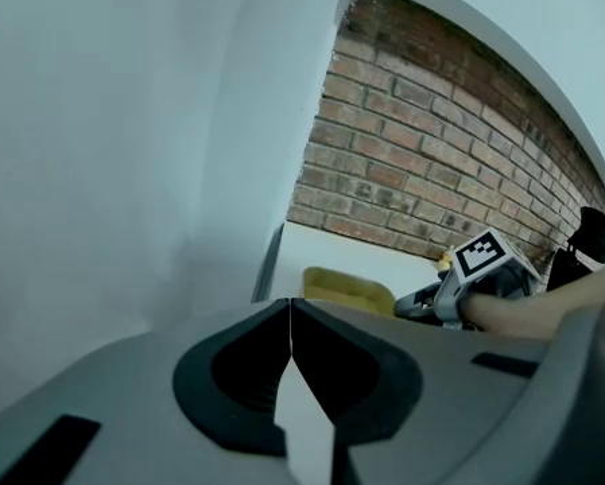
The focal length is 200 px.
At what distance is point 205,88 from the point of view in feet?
0.69

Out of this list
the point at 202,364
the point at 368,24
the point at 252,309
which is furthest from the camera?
the point at 368,24

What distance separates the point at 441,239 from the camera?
62.3 centimetres

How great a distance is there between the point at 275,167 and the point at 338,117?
0.27 metres

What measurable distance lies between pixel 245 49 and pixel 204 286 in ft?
1.55

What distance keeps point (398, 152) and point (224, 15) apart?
499 millimetres

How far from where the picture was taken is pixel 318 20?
19.6 centimetres

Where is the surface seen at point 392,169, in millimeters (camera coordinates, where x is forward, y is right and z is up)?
(511, 251, 192)

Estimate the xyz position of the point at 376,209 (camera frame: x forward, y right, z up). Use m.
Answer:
(0.568, 0.214, 0.090)

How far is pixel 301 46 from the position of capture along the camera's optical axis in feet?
0.72

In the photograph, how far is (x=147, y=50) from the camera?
99 mm

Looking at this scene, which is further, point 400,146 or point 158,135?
point 400,146

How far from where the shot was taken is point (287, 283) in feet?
1.23

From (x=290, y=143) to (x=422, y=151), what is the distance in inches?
16.16

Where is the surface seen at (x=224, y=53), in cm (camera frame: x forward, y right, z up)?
(20.8, -11.5, 27.9)

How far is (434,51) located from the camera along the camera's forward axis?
34.7 centimetres

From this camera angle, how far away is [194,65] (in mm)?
167

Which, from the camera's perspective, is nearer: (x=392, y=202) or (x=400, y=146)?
(x=400, y=146)

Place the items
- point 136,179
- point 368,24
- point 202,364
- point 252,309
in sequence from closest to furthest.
point 202,364, point 252,309, point 136,179, point 368,24

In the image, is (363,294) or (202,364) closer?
(202,364)

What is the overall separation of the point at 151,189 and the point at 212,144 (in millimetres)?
138

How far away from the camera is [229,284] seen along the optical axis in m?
0.44

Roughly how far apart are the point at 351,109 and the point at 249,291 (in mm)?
502
